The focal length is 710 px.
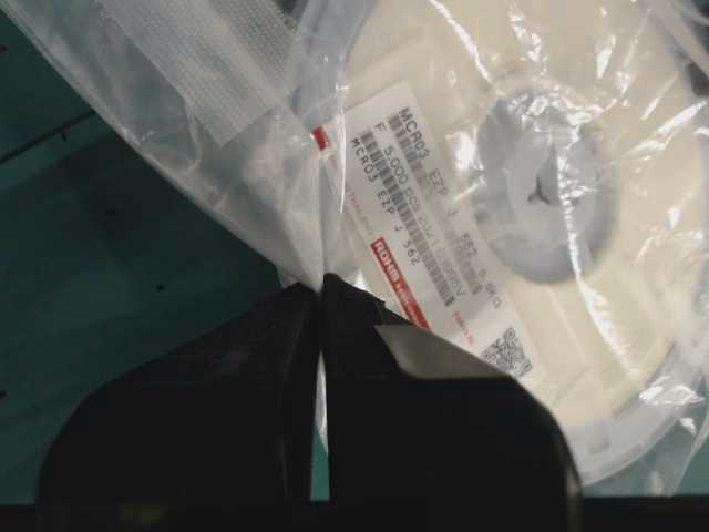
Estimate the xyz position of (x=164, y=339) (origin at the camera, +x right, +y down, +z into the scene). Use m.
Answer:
(-0.034, 0.015, 0.135)

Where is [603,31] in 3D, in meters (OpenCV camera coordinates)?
(0.076, -0.067, 0.204)

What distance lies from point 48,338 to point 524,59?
14.0 cm

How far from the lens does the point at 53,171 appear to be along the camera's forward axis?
12.6cm

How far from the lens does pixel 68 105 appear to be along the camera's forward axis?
150 mm

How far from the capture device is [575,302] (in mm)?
200

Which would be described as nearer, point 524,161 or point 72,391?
point 72,391

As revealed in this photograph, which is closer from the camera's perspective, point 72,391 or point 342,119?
point 72,391

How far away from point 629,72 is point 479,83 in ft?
0.184

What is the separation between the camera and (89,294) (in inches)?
5.05

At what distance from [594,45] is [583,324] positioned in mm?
80

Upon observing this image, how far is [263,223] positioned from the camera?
16.0cm

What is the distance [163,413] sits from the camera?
0.189ft

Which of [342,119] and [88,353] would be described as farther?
[342,119]

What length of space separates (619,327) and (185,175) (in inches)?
5.25

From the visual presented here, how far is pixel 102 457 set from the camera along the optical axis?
57 mm

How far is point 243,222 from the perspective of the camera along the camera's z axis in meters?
0.160

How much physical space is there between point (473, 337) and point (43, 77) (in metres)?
0.119

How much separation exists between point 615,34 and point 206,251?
139 mm

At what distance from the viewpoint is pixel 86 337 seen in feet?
0.420

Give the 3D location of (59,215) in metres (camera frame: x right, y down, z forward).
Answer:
(-0.050, -0.008, 0.126)
